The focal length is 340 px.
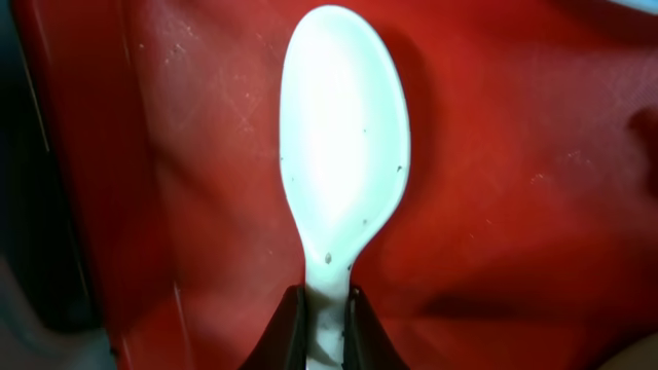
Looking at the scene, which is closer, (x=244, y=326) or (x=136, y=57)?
(x=136, y=57)

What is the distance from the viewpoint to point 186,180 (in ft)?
0.316

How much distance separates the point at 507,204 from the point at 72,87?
4.37 inches

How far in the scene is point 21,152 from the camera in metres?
0.076

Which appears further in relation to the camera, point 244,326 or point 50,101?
point 244,326

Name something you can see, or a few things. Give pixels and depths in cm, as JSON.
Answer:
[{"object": "white plastic spoon", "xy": [344, 134], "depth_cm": 8.2}, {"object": "red tray", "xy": [514, 154], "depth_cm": 8.0}]

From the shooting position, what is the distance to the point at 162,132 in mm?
93

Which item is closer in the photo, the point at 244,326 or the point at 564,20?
the point at 564,20

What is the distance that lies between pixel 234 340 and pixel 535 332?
91 millimetres

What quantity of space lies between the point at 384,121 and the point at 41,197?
8.5cm

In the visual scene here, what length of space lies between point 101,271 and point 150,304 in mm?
19

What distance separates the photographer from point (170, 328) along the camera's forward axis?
0.108 meters

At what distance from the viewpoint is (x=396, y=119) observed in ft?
0.261

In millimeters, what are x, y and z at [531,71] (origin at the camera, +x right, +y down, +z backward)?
(46, -26, -75)

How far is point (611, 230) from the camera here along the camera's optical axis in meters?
0.082

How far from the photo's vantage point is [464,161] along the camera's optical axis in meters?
0.083

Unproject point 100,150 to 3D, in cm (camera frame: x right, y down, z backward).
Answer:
(-6.0, -0.9, -8.6)

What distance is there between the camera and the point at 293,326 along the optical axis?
0.069m
